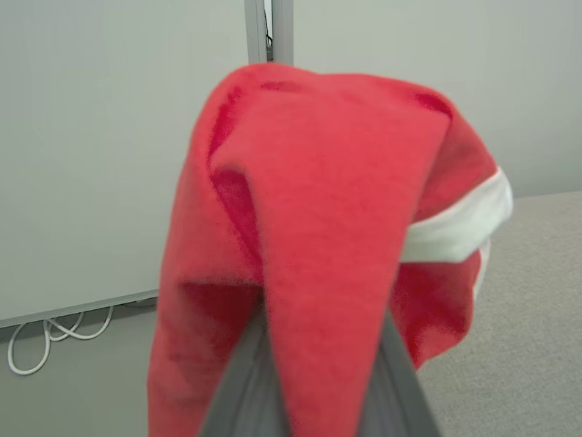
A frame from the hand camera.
1. Please determine whether the surface at (431, 57) is closer to the camera than the surface at (31, 109). Answer yes or no.
no
2. nearer the camera? the surface at (426, 23) or the surface at (199, 151)
the surface at (199, 151)
3. How far apart are the surface at (31, 109) and the surface at (154, 156) in real space, point to point, in inches? Roughly is fine.
7 in
4. I'd like to know the distance between the surface at (146, 100) and the surface at (426, 23). [inches] Roughly is fine.
20 in
5. How far does the surface at (154, 156) lie from the point of view of this shot, in inches? Roughly is fine.
25 in
